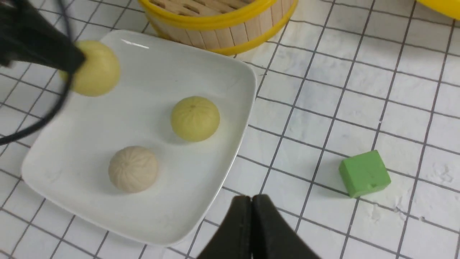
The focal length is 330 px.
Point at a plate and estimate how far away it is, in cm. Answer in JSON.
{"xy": [171, 71], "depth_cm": 42.6}
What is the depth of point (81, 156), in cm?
40.0
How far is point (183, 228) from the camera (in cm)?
34.3
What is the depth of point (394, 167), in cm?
34.3
